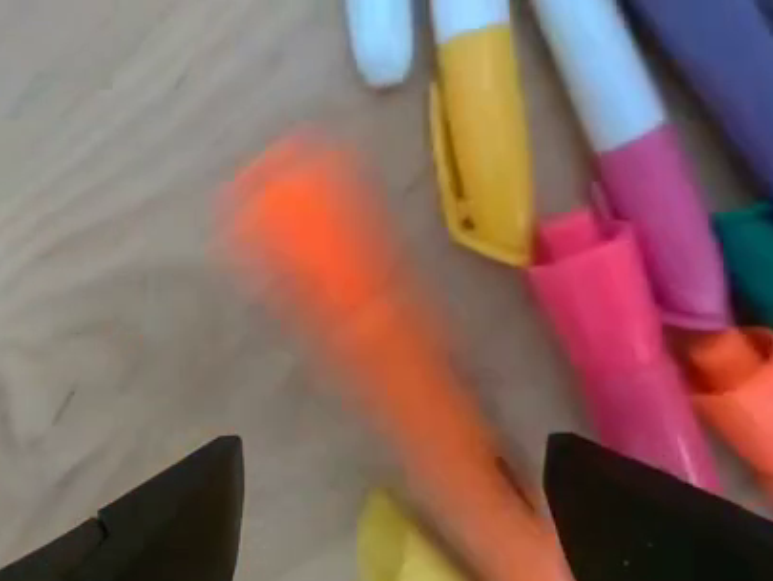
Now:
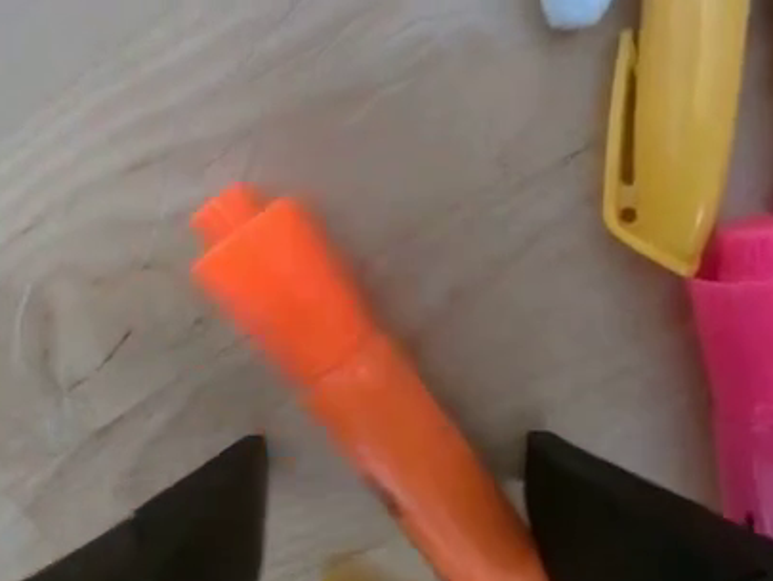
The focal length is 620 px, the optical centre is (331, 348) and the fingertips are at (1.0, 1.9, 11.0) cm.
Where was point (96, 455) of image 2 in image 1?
[61, 503]
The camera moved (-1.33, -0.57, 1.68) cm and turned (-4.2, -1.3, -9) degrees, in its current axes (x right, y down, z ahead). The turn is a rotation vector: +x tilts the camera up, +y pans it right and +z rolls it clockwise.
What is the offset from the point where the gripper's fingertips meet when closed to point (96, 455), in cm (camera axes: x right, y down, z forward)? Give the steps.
In image 1: (61, 503)
Lens distortion: small
Without the rotation = (61, 503) rotated by (4.2, 1.3, 9) degrees = (64, 413)
Shift in y = 413 − 455 = -42 px
Pixels from centre = 413 − 348 = 65 px
Depth = (focal length × move down − pixels from centre × move ahead) ÷ shift = (620 × (-0.57) − 65 × 1.68) ÷ (-42) = (-353.4 − 109.2) ÷ (-42) = -462.6 ÷ (-42) = 11.0 cm
Right of the camera = (x − centre x) × depth ÷ focal length = (96 − 331) × 11.0 ÷ 620 = -4.2 cm
Down from the camera = (y − centre y) × depth ÷ focal length = (455 − 348) × 11.0 ÷ 620 = 1.9 cm
From the fingertips = (right, down, depth) − fingertips = (-4.2, 1.9, 11.0) − (1.0, 1.9, 11.0) = (-5.2, 0.0, 0.0) cm
Between the fingers? no
